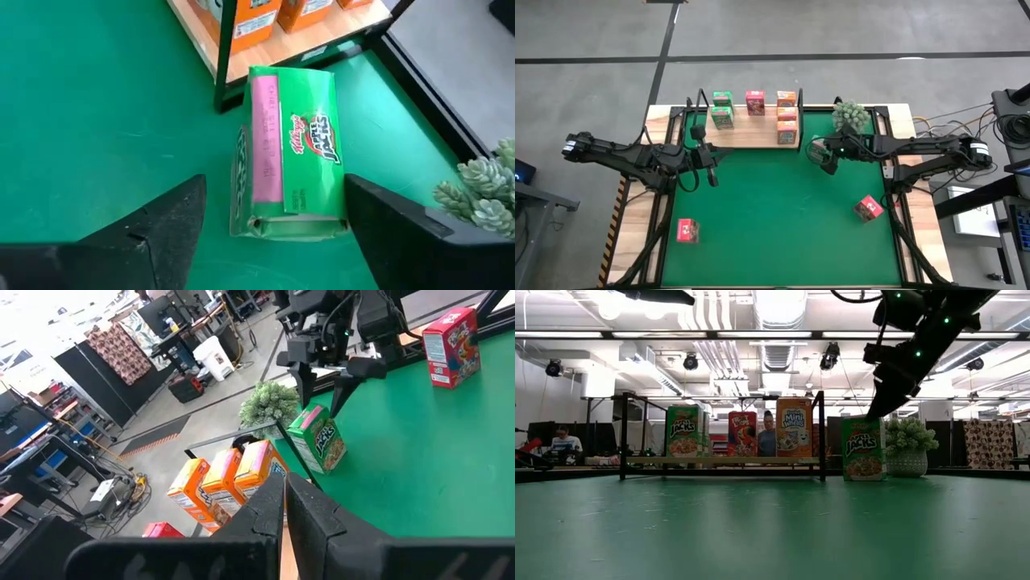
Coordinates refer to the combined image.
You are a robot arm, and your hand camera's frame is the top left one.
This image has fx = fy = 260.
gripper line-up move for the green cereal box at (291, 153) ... Right by 0.3cm, up by 1.7cm.
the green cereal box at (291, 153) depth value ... 9.9cm.
